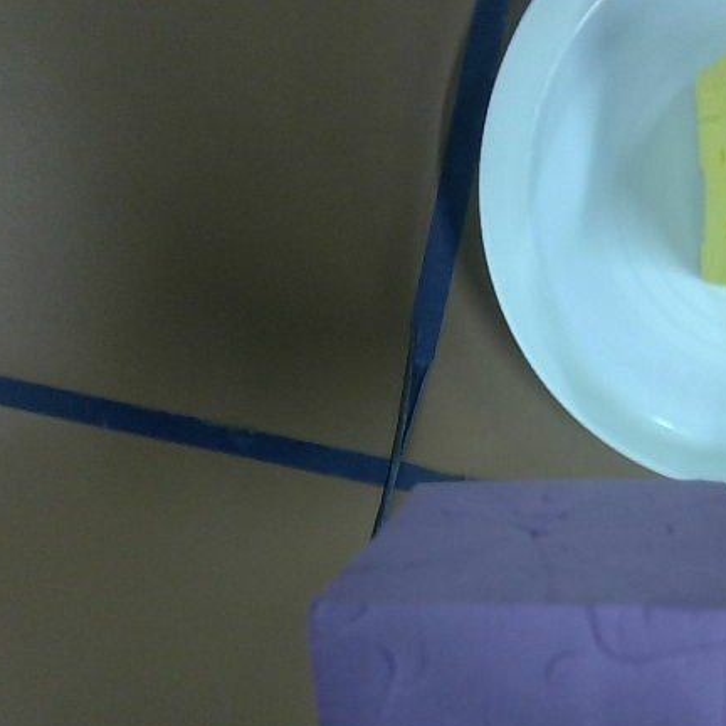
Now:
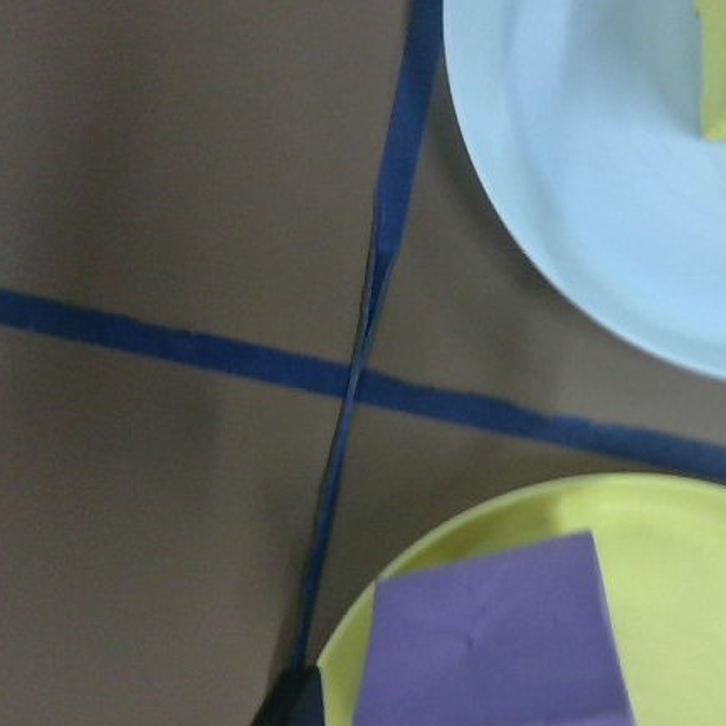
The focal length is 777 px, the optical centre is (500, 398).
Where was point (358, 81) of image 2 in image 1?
[395, 214]
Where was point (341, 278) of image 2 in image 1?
[382, 386]
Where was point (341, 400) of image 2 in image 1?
[384, 487]
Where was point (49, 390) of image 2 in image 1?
[125, 479]
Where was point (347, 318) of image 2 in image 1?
[387, 420]
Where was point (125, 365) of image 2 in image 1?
[191, 458]
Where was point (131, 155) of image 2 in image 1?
[189, 277]
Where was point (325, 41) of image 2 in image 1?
[363, 177]
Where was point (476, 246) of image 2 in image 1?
[500, 359]
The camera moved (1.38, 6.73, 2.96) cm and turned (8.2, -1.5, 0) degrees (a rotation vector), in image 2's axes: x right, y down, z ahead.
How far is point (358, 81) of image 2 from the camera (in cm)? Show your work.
In image 1: (395, 214)
Lens distortion: small
Corrected for the turn = (395, 214) rotated by (-8.2, 1.5, 0) degrees = (418, 329)
Parallax in y = 329 − 81 = 248 px
Pixels from centre = 329 − 398 = -69 px
Depth = (focal length × move down − pixels from centre × move ahead) ÷ parallax = (777 × 6.73 − (-69) × 2.96) ÷ 248 = (5229.21 − (-204.24)) ÷ 248 = 5433.45 ÷ 248 = 21.9 cm
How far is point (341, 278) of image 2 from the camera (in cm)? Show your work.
In image 1: (382, 386)
Lens distortion: small
Corrected for the turn = (382, 386) rotated by (-8.2, 1.5, 0) degrees = (402, 498)
Parallax in y = 498 − 278 = 220 px
Pixels from centre = 498 − 398 = 100 px
Depth = (focal length × move down − pixels from centre × move ahead) ÷ parallax = (777 × 6.73 − 100 × 2.96) ÷ 220 = (5229.21 − 296) ÷ 220 = 4933.21 ÷ 220 = 22.4 cm
